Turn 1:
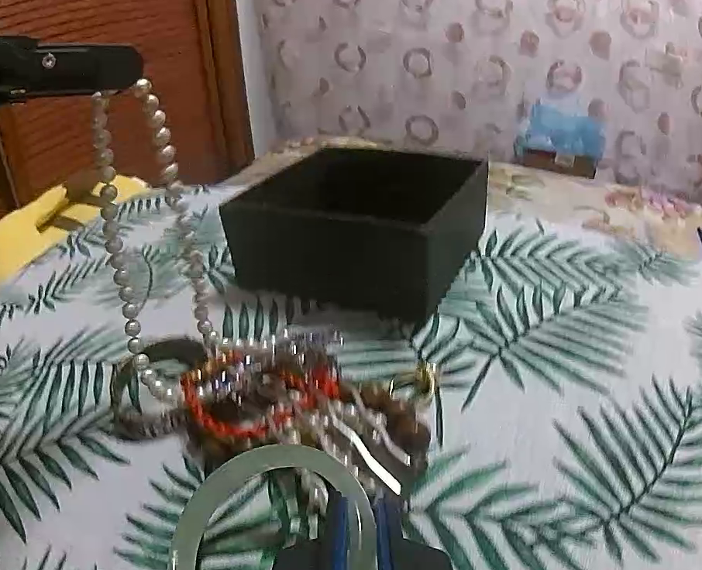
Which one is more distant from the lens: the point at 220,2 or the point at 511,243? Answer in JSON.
{"value": "point at 220,2"}

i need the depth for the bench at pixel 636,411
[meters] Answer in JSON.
{"value_m": 0.187}

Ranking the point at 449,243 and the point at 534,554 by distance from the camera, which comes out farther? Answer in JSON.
{"value": "point at 449,243"}

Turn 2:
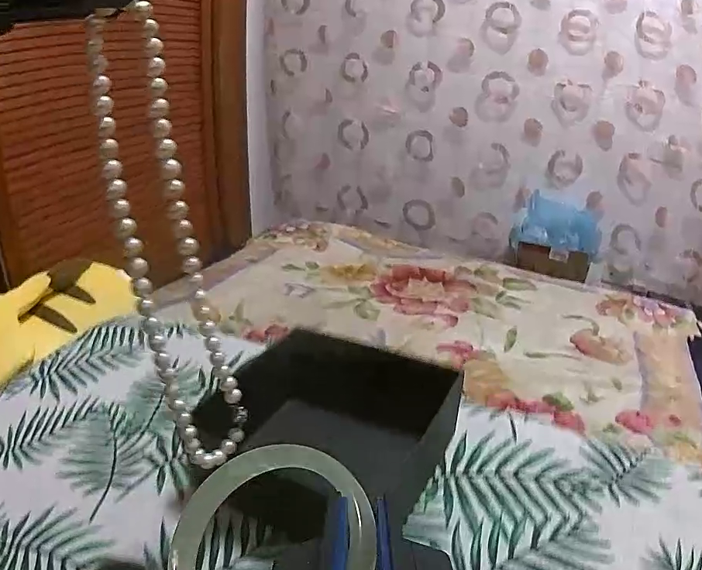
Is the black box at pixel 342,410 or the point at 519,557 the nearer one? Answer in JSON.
{"value": "point at 519,557"}

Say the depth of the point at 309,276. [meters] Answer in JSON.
{"value_m": 1.276}

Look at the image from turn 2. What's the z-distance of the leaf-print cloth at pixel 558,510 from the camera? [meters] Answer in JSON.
{"value_m": 0.250}

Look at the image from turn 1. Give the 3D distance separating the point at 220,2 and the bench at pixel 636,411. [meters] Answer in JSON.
{"value_m": 1.608}

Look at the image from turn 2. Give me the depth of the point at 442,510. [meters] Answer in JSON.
{"value_m": 0.256}

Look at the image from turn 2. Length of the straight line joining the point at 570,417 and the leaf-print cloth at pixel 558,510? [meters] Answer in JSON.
{"value_m": 0.568}

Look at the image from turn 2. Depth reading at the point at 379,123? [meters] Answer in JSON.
{"value_m": 2.116}

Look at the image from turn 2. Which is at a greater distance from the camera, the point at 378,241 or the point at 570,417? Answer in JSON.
{"value": "point at 378,241"}

